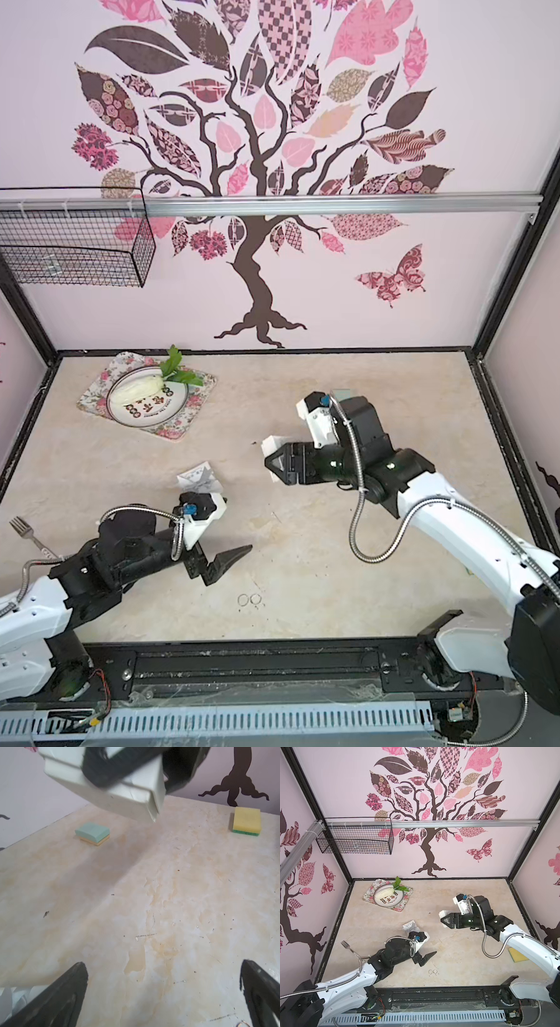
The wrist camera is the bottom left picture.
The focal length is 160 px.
Question: Camera-to-white box seen at (104,797) range? Roughly is fine. Write numbers in words.
Answer: eleven centimetres

Question: Relative to the gripper, how far over to the left or right is the white box seen at (104,797)? Roughly is fine. Write numbers in words.
Answer: four centimetres to the left

Question: Based on the wrist camera, what up or down move of the end effector aligns it with the white box seen at (104,797)? Roughly is fine. Write numbers in words.
Answer: nine centimetres up

